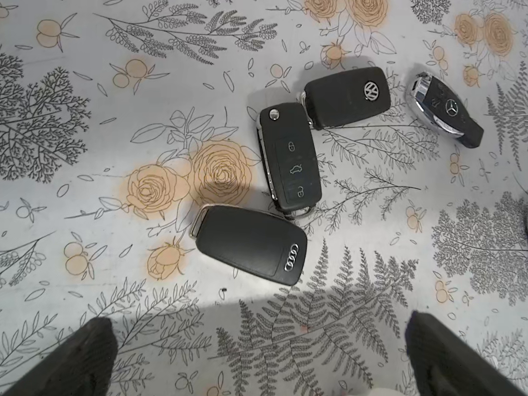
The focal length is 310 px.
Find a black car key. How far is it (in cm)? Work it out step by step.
Pixel: (342, 98)
Endpoints: (339, 73), (351, 122)
Apparent size = sqrt((351 - 339)**2 + (122 - 73)**2) = 50 px
Physical size ~ 3.2 cm
Depth = focal length * physical size / apparent size = 310 * 3.2 / 50 = 19.8 cm
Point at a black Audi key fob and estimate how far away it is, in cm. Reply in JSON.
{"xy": [248, 238], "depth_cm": 17.7}
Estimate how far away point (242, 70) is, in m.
0.204
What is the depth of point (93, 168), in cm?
17.1
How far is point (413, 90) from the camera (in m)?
0.239
